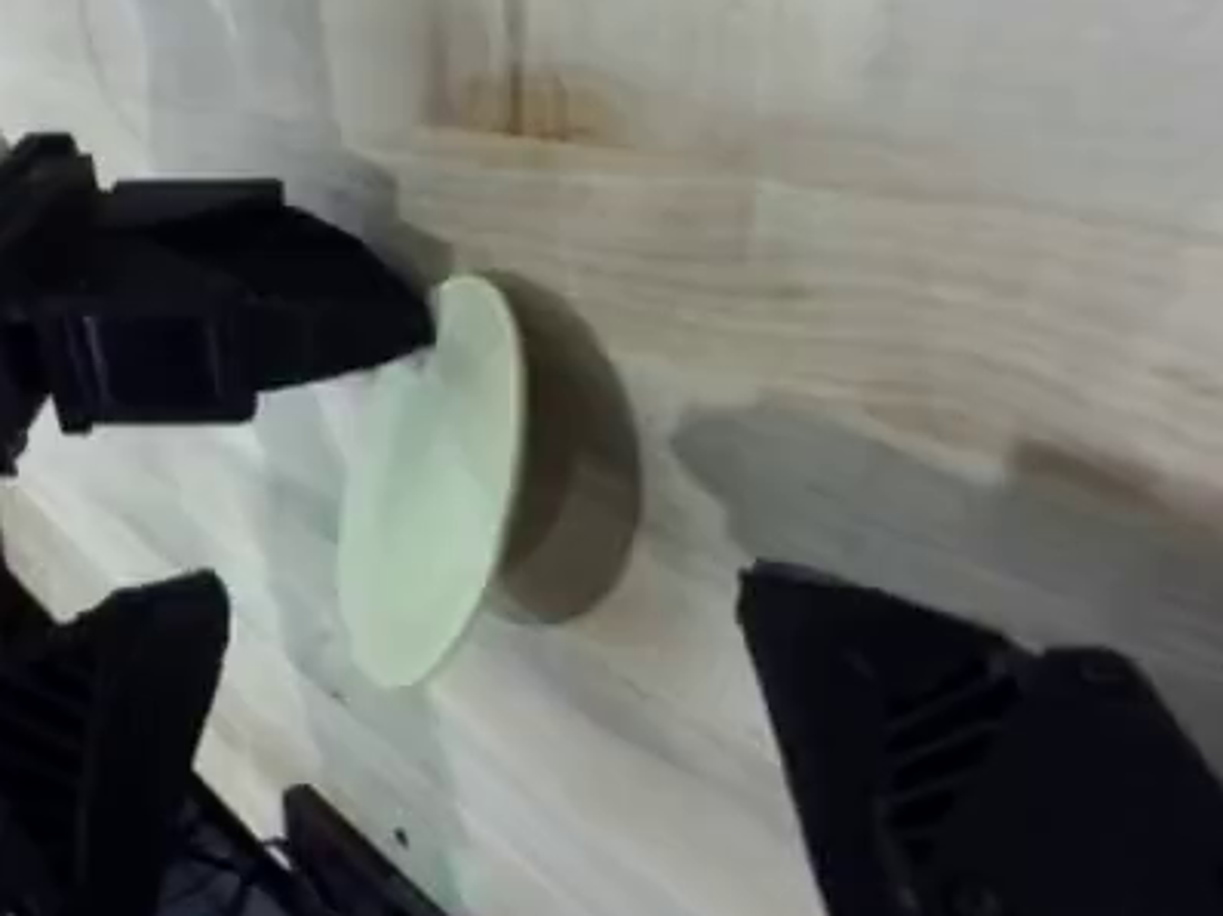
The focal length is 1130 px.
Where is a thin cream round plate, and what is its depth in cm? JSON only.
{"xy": [437, 459], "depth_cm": 32.3}
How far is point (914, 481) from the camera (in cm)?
22.1
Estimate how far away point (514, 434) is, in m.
0.283
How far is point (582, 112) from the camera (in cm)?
26.7
